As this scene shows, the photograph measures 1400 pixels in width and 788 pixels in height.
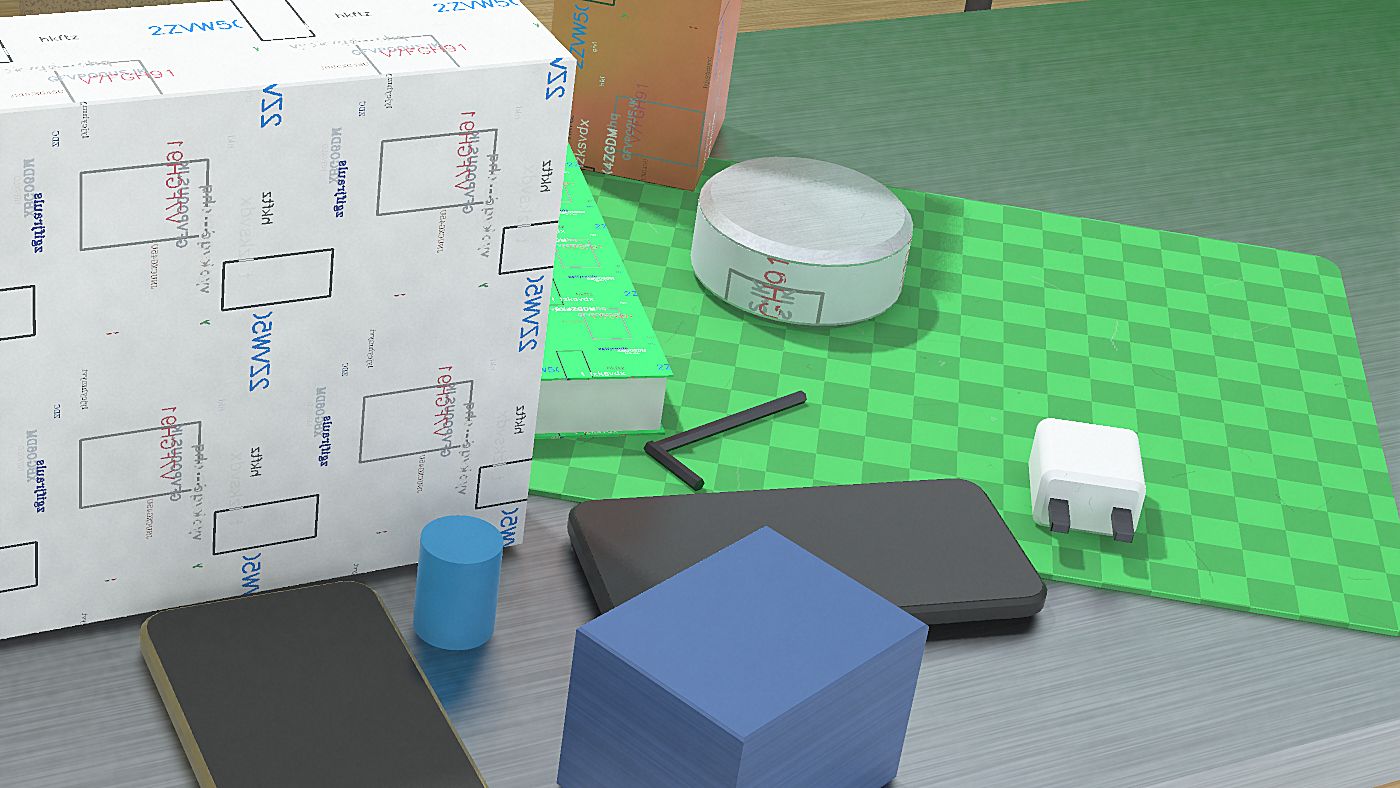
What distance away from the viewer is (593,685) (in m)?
0.723

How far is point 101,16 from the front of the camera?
73.6 centimetres

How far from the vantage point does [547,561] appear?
844 mm

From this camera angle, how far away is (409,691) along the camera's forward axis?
76.5 centimetres

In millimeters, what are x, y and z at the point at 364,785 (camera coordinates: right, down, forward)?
(-95, 111, 727)

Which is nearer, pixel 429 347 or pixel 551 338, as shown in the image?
pixel 429 347

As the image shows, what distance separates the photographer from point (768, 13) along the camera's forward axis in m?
2.911

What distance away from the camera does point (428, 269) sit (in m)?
0.770

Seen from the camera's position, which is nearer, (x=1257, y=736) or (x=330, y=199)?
(x=330, y=199)

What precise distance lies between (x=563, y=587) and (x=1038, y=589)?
157 millimetres

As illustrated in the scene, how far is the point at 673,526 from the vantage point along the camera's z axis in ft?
2.796

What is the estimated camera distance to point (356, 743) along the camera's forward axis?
742 millimetres

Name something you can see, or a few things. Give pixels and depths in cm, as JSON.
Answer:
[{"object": "can", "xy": [801, 242], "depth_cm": 97.6}, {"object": "hex key", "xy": [713, 429], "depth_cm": 91.6}]

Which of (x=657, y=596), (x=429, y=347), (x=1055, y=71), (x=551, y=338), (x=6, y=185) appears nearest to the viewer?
(x=6, y=185)

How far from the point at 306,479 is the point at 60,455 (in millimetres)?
80

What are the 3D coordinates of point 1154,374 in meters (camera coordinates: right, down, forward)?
(0.177, -0.008, 0.996)

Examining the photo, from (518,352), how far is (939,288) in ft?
0.913

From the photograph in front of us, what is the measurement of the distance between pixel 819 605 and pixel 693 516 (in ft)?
0.405
